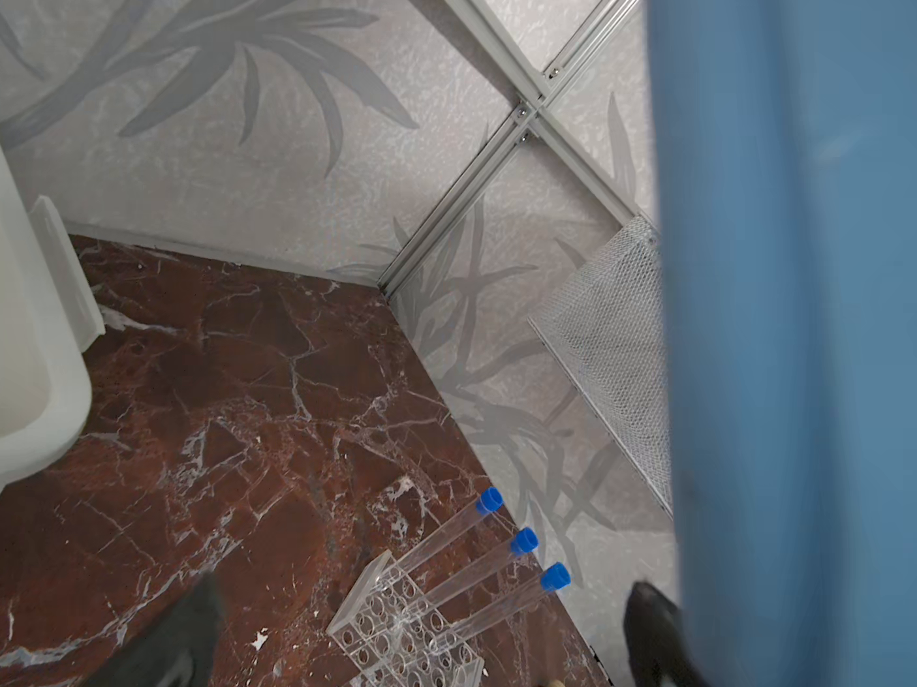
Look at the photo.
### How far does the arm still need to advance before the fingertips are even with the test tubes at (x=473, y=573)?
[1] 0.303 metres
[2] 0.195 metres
2

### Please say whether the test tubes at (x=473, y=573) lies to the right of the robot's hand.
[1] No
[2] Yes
2

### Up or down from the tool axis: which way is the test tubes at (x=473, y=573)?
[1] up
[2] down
2

